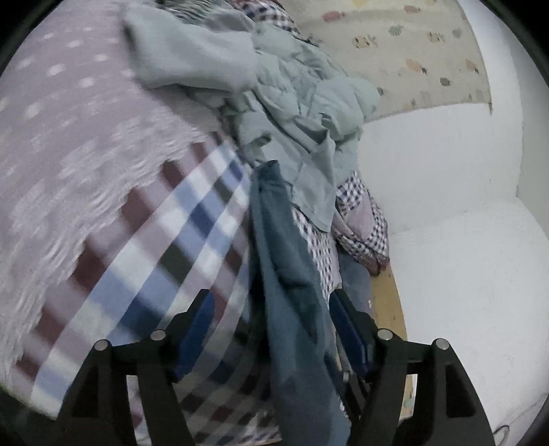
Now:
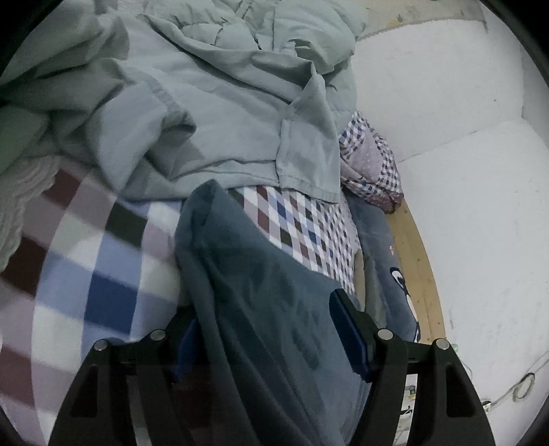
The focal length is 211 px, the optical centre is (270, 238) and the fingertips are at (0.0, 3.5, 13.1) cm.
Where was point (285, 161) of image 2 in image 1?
[298, 188]
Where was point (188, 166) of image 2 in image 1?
[258, 158]
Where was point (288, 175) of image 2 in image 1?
[298, 197]
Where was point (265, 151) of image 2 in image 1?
[288, 177]
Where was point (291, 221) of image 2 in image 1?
[295, 223]
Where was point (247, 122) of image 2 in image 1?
[283, 157]
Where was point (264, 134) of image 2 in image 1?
[290, 167]
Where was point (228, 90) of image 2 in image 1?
[277, 134]
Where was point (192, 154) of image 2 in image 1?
[261, 153]
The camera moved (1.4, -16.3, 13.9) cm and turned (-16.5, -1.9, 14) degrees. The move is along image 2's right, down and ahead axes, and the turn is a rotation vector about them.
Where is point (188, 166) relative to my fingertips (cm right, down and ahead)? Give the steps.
Same point in image 1: (258, 158)
Lens distortion: small
With the camera's turn undone = (258, 158) rotated by (16.5, 1.9, -14) degrees = (233, 84)
Parallax in y = 84 - 166 = -82 px
Pixels from centre = 84 - 238 = -154 px
Depth = (focal length × move down - pixels from centre × move ahead) / parallax = (211 × (-16.3) - (-154) × 13.9) / (-82) = (-3439.3 - (-2140.6)) / (-82) = -1298.7 / (-82) = 15.8 cm
Right of the camera ≈ -6.8 cm
Down from the camera ≈ -5.9 cm
Offset = (right, down, depth) - fingertips = (-6.8, -5.9, 15.8) - (0.0, 3.5, 13.1) = (-6.8, -9.4, 2.7) cm
Between the fingers? no
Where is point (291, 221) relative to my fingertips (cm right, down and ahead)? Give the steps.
Same point in image 1: (295, 223)
Lens distortion: small
With the camera's turn undone = (295, 223) rotated by (16.5, 1.9, -14) degrees = (292, 152)
Parallax in y = 152 - 221 = -69 px
Pixels from centre = 152 - 238 = -86 px
Depth = (focal length × move down - pixels from centre × move ahead) / parallax = (211 × (-16.3) - (-86) × 13.9) / (-69) = (-3439.3 - (-1195.4)) / (-69) = -2243.9 / (-69) = 32.5 cm
Right of the camera = (x - centre x) × depth / focal length = (291 - 270) × 32.5 / 211 = 3.2 cm
Down from the camera = (y - centre y) × depth / focal length = (221 - 238) × 32.5 / 211 = -2.6 cm
Offset = (right, down, depth) - fingertips = (3.2, -2.6, 32.5) - (0.0, 3.5, 13.1) = (3.2, -6.1, 19.4) cm
Between the fingers? no
